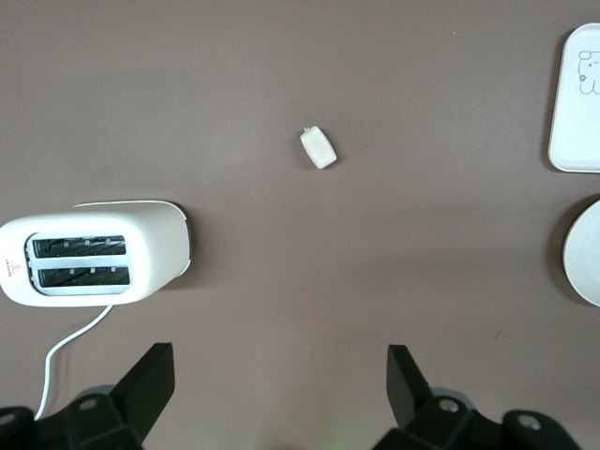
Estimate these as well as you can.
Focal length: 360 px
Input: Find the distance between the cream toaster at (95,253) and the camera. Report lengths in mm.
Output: 493
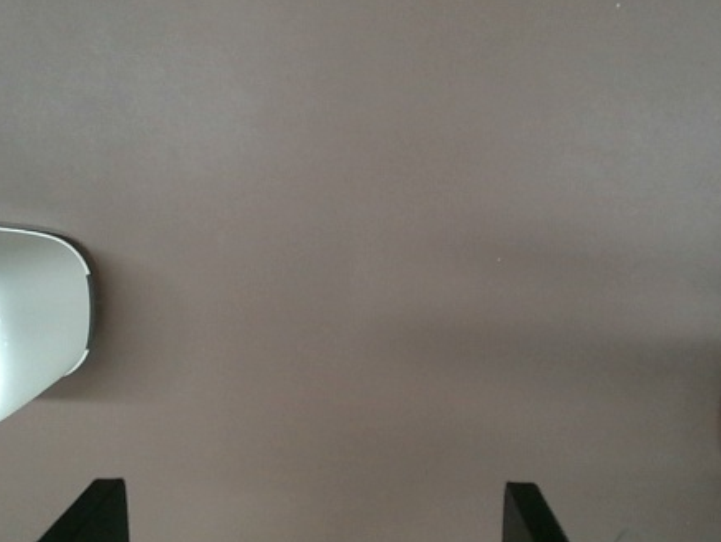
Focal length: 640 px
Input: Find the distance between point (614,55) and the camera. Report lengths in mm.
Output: 569
